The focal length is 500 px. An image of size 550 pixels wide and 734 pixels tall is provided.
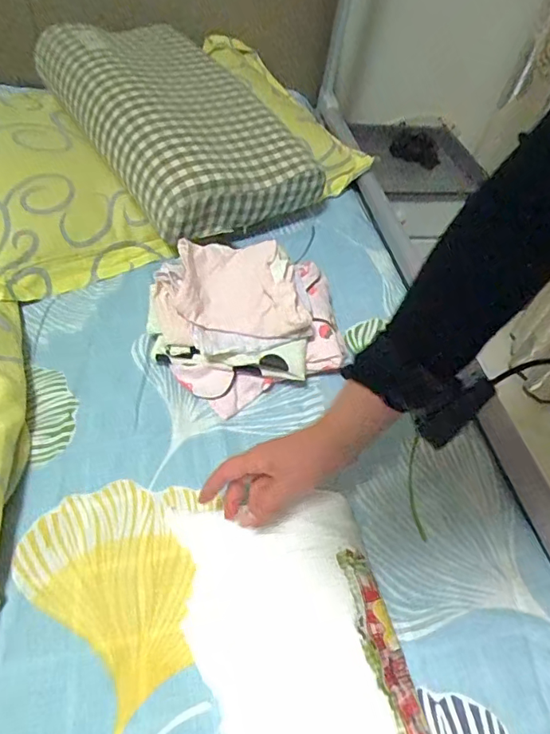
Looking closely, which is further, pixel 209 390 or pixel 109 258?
pixel 109 258

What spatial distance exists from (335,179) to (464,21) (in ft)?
2.569

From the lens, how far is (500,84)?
142.4 centimetres

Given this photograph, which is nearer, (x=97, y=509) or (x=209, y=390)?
(x=97, y=509)

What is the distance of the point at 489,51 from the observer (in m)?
1.374

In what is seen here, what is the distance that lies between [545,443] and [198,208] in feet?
3.456

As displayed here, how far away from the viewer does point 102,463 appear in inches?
21.87

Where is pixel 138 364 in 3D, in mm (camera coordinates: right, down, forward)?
(-177, -4, 648)

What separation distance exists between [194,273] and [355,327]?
0.799ft

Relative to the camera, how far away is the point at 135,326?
708 millimetres

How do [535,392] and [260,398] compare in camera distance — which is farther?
[535,392]

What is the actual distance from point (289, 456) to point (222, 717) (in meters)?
0.220

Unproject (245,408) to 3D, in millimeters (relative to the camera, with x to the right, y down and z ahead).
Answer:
(-37, 51, 620)

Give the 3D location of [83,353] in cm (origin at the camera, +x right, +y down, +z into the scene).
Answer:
(-25.3, -1.7, 66.1)

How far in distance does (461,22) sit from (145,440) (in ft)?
4.442

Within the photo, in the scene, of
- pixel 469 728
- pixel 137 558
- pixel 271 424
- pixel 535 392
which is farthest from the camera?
pixel 535 392

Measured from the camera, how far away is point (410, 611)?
47.3 centimetres

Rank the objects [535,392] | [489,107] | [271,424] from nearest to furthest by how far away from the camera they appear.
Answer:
[271,424], [535,392], [489,107]

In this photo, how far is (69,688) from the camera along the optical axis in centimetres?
41.9

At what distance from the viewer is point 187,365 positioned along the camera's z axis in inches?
24.18

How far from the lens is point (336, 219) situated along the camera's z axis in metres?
0.869

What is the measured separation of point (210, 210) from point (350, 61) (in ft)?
2.133

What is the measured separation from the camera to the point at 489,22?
4.395 ft
